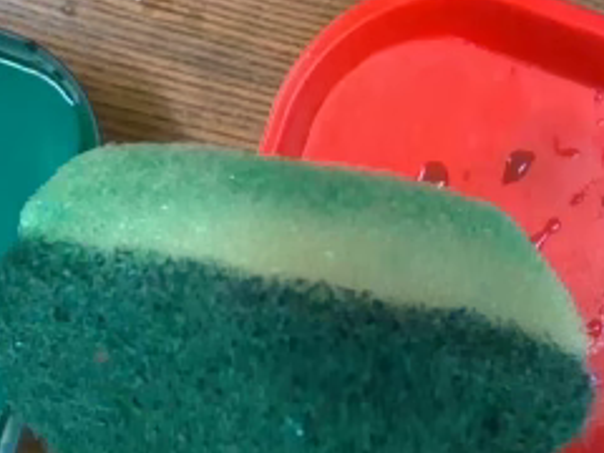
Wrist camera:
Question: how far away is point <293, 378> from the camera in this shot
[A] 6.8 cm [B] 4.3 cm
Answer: [A] 6.8 cm

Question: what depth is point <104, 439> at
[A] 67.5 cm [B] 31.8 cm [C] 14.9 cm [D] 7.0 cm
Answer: [D] 7.0 cm

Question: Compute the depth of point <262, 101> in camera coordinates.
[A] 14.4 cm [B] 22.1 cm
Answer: [B] 22.1 cm

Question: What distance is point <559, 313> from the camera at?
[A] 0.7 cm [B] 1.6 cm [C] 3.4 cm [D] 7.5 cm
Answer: [D] 7.5 cm

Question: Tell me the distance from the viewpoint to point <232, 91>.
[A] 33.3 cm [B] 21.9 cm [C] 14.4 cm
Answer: [B] 21.9 cm

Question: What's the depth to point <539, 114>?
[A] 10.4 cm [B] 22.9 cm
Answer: [B] 22.9 cm

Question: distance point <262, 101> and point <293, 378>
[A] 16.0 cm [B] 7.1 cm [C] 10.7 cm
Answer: [A] 16.0 cm

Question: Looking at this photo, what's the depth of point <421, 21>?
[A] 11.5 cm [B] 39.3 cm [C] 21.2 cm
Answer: [C] 21.2 cm

